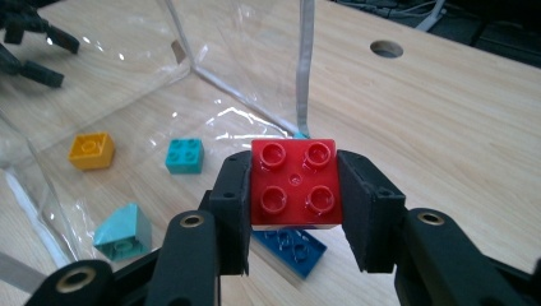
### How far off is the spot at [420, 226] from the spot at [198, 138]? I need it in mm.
approx. 275 mm

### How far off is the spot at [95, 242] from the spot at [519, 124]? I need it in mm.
approx. 453 mm

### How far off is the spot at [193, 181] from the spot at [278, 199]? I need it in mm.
approx. 198 mm

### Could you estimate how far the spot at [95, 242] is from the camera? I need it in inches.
approx. 8.1 in

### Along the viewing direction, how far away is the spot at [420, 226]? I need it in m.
approx. 0.065 m

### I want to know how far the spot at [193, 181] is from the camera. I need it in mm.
approx. 277 mm

